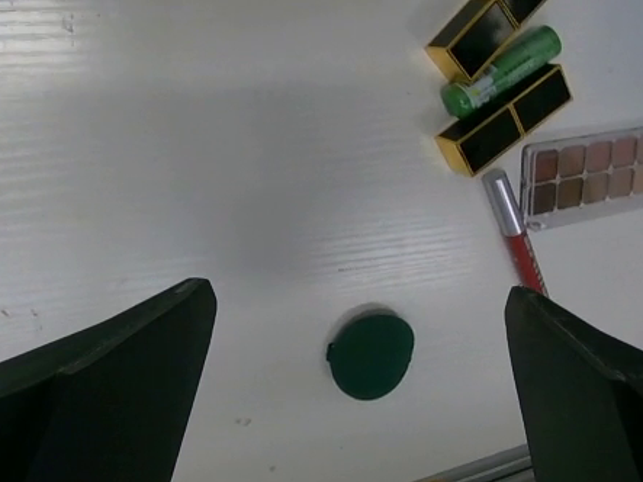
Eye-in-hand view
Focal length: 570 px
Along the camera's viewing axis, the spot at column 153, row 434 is 11.3 cm out.
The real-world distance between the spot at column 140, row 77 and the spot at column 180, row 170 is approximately 4.3 cm.
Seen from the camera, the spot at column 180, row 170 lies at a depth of 26.7 cm.
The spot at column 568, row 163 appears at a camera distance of 33.1 cm.
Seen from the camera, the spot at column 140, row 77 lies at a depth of 24.9 cm.
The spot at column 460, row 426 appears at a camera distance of 38.2 cm.
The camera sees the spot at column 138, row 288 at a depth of 28.0 cm.
